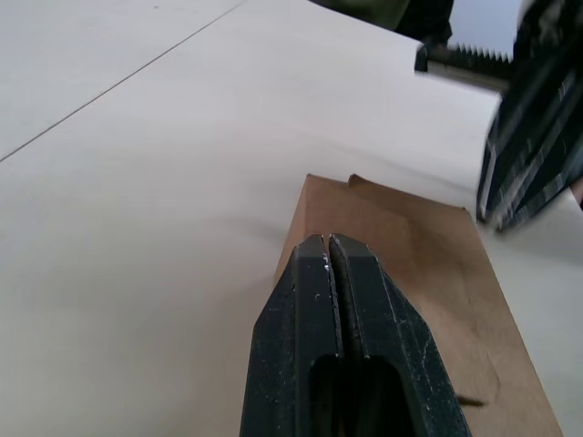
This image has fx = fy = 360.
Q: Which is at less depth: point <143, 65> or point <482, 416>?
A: Point <482, 416>
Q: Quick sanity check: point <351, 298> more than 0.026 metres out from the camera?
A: Yes
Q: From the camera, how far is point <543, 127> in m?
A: Approx. 0.096 metres
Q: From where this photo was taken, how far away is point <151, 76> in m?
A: Approx. 0.288 metres
